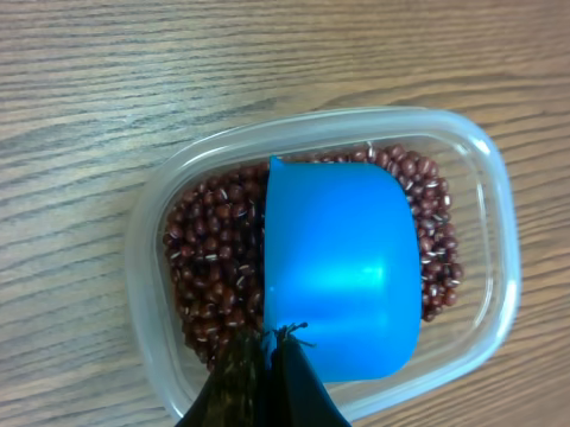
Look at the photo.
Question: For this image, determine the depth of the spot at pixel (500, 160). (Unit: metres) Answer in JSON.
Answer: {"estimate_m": 0.162}

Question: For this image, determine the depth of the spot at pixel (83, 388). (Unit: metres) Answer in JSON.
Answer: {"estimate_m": 0.186}

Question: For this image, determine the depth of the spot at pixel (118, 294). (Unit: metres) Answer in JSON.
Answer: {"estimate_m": 0.189}

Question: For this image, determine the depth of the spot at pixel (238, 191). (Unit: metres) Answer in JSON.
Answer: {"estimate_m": 0.155}

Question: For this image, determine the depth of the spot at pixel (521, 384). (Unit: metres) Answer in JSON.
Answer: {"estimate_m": 0.274}

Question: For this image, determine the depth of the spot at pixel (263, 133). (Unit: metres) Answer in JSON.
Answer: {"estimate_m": 0.134}

